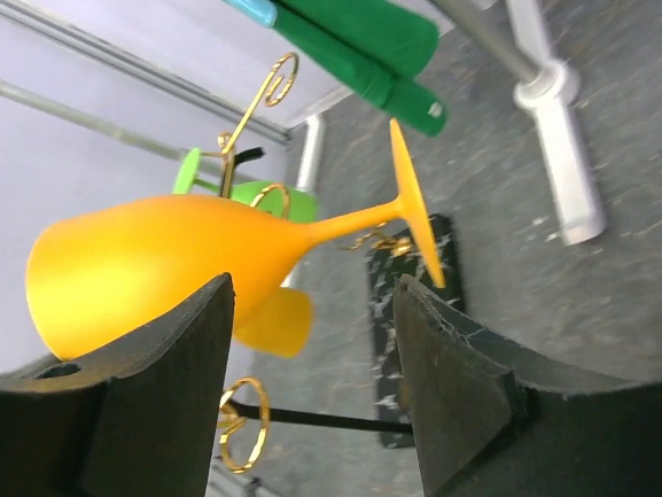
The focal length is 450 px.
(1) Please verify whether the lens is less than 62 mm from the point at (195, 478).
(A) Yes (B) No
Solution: B
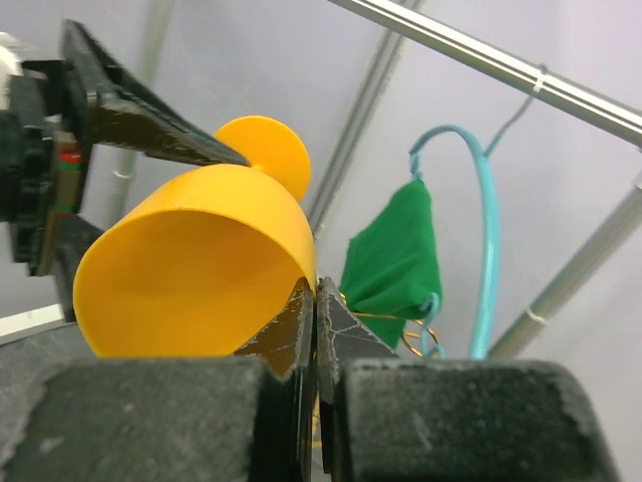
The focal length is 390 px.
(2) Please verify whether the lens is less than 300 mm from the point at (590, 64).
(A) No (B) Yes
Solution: A
